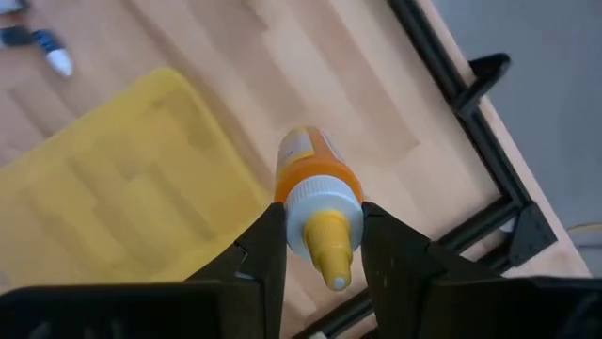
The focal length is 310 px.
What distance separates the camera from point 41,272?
0.366 m

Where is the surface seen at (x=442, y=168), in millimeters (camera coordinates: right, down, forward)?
(173, 1, 370)

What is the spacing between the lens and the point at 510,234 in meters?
0.373

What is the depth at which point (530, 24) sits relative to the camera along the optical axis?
116.7 cm

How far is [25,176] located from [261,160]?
272 mm

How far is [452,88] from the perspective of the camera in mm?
341

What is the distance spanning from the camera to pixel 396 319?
3.18 inches

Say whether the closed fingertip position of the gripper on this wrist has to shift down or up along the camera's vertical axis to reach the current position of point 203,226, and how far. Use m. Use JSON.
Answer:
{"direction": "down", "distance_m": 0.052}

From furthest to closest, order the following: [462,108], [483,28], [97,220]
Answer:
[483,28] → [97,220] → [462,108]

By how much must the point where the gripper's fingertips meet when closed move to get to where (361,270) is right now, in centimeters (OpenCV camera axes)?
(6.7, 11.1, 27.5)

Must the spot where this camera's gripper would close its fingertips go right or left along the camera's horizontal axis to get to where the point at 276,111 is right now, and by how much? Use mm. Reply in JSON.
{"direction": "left", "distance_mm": 37}

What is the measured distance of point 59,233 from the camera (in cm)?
36.0

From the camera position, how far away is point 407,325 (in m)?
0.074

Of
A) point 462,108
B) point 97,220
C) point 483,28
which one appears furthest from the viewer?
point 483,28

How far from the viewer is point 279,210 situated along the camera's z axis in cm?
9.8

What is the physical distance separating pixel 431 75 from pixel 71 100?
0.408 m

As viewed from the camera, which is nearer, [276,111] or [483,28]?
[276,111]

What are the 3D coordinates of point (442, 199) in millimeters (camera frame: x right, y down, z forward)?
(176, 39, 375)

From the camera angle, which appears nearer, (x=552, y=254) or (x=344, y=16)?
(x=344, y=16)

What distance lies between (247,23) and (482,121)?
0.282 m

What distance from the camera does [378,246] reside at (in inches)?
3.57

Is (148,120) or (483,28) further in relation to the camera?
(483,28)

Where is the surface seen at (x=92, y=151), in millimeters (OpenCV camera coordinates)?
(-237, -18, 349)

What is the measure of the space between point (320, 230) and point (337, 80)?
0.287m

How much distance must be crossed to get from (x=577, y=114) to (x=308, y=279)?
143.4 centimetres

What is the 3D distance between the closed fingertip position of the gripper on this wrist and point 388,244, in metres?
0.030

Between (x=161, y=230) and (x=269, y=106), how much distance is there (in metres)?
0.195
